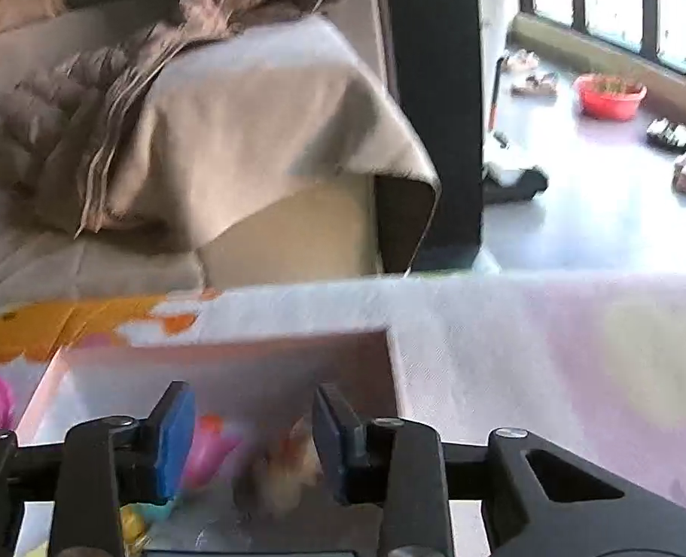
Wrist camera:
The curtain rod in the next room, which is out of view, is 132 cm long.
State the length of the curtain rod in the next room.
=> 132 cm
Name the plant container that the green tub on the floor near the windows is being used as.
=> The tub is red, not green; it looks like a planter.
Looking at this photo, is the pink box at (x=229, y=356) farther from the camera than the surface at (x=425, y=459)?
=> Yes
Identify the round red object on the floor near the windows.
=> It is a red tub that seems to have a plant in it.
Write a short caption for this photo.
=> Gripper reaching over an open box of colorful items
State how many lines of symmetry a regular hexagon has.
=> A regular hexagon has six lines of symmetry.
